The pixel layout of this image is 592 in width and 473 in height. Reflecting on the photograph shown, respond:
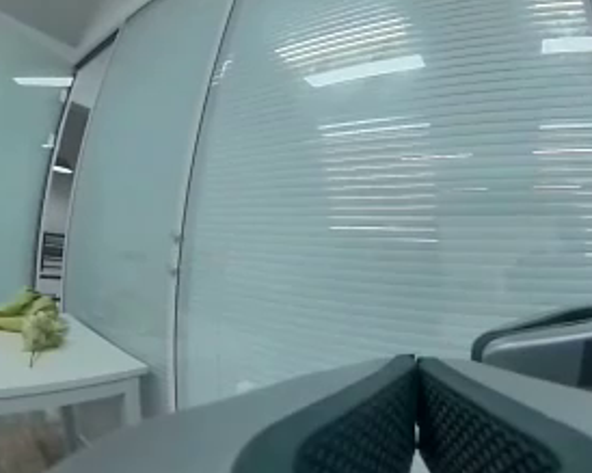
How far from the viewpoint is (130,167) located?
1.299 metres

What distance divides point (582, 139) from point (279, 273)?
0.704 metres

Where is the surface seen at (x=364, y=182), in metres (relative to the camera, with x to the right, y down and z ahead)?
(0.140, -0.114, 0.675)

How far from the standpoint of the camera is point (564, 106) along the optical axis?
422 millimetres

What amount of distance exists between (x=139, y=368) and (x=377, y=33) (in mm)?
1220

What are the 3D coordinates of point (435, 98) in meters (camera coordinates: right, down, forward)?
(0.274, -0.288, 0.588)

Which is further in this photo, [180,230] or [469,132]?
[180,230]

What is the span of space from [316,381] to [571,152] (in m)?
0.594

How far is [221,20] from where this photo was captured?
1.065 m

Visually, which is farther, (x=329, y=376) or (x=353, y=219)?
(x=353, y=219)

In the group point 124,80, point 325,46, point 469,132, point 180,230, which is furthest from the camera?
point 124,80

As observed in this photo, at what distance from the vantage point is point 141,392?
1.097 m

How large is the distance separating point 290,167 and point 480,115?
1.509 feet

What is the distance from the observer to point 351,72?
724mm

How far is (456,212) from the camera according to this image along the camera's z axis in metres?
0.548

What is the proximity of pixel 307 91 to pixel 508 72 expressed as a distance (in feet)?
1.616

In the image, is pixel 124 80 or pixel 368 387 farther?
pixel 124 80

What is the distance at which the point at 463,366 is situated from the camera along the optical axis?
9.2cm

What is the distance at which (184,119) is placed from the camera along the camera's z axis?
109.7cm

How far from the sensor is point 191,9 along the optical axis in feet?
4.127

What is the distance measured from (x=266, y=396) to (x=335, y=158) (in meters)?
0.680

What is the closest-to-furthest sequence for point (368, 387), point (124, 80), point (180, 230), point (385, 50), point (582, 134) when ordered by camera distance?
point (368, 387) < point (582, 134) < point (385, 50) < point (180, 230) < point (124, 80)

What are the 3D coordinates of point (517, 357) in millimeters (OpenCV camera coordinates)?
(84, 52, 106)
